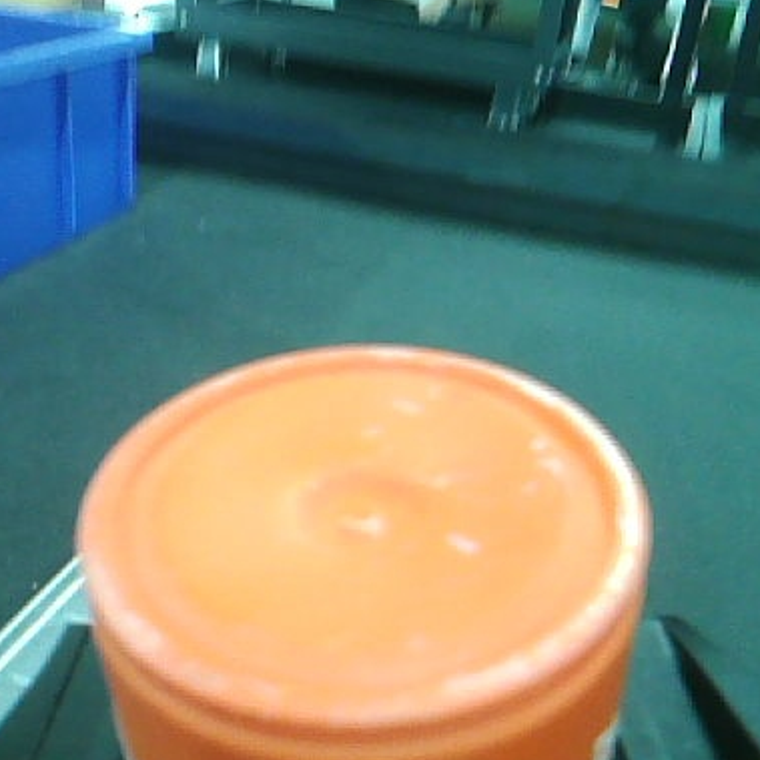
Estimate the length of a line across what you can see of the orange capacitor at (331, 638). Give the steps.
Real size ~ 4.0 cm
Edge pixels: (95, 638), (632, 638)
Apparent size = 632 - 95 = 537 px
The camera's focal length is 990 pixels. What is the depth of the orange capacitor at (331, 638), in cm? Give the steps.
Distance from the camera = focal length * real size / apparent size = 990 * 4.0 / 537 = 7.4 cm
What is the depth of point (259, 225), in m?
0.970
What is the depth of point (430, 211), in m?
1.037
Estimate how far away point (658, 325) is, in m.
0.834
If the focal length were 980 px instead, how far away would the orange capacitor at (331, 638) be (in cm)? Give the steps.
Distance from the camera = focal length * real size / apparent size = 980 * 4.0 / 537 = 7.3 cm
